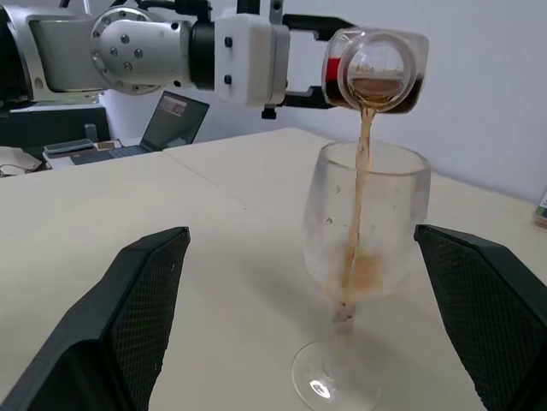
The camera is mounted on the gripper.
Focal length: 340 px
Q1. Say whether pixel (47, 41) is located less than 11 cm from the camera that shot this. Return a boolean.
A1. False

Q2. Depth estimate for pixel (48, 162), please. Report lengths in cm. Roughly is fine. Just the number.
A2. 96

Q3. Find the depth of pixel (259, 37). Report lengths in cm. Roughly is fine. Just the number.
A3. 19

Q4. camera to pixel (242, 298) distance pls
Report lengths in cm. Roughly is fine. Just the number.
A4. 33

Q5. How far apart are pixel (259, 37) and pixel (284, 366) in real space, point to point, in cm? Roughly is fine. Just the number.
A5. 23

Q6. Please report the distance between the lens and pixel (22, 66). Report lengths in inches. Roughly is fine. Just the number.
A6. 9

